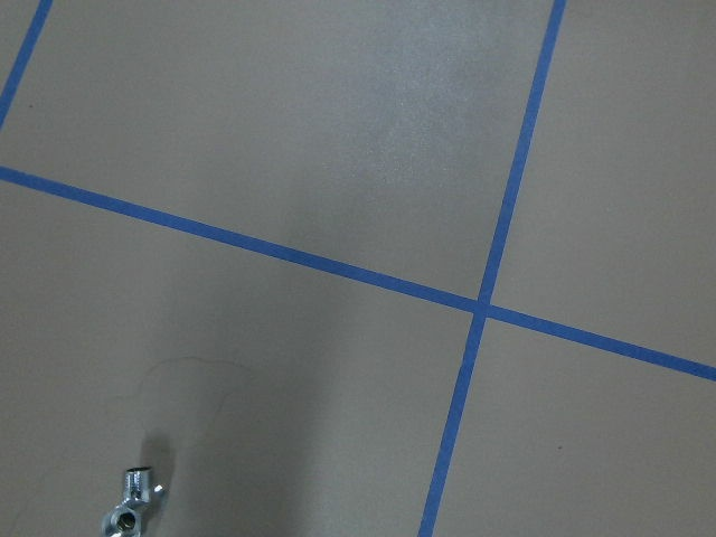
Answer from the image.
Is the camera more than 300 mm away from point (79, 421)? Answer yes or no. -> yes
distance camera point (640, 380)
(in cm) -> 39.5 cm
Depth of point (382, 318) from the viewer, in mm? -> 393 mm
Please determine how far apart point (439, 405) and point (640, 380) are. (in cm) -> 15.7 cm
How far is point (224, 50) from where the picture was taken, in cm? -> 41.5 cm
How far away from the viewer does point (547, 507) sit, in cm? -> 38.1 cm
